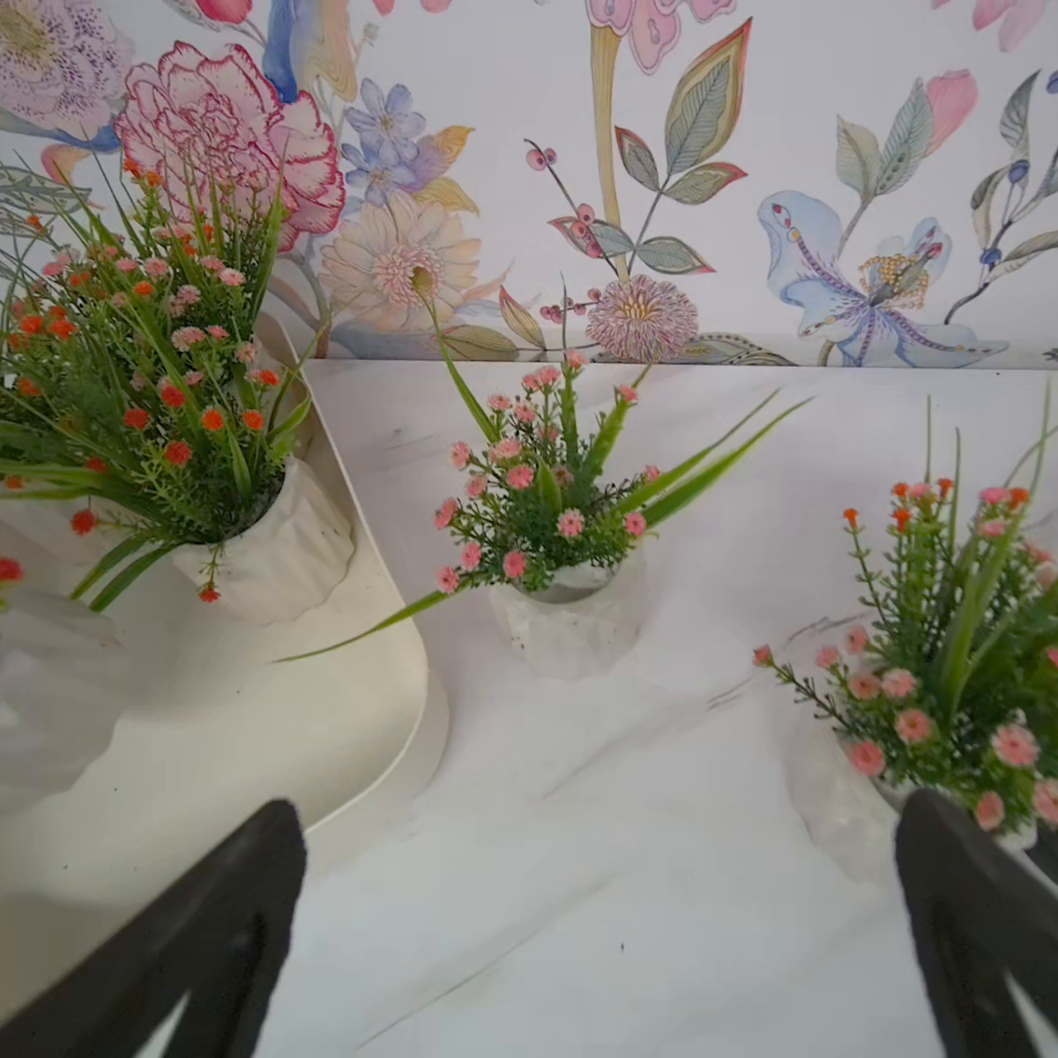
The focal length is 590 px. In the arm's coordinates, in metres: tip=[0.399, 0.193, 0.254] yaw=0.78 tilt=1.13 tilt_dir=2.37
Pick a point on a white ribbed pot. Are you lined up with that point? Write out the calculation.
White ribbed pot: pixel (284, 563)
Where the gripper would land if it went straight down: (617, 950)
Error right in the picture ≈ -0.187 m
Error up in the picture ≈ 0.167 m
Picture right, in the arm's axes = (cos(yaw), sin(yaw)) = (cos(0.78), sin(0.78)) = (0.711, 0.703)
Picture up, in the arm's axes = (-sin(yaw), cos(yaw)) = (-0.703, 0.711)
Move = error right × picture right + error up × picture up = -0.187 × (0.711, 0.703) + 0.167 × (-0.703, 0.711) = (-0.250, -0.013) m
Target = tip + move = (0.399, 0.193) + (-0.250, -0.013) = (0.149, 0.180) m
Length of the move = √((-0.250)² + (-0.013)²) = 0.250 m
Lined up (within 0.02 m)? 0.250 ≥ 0.02, so no
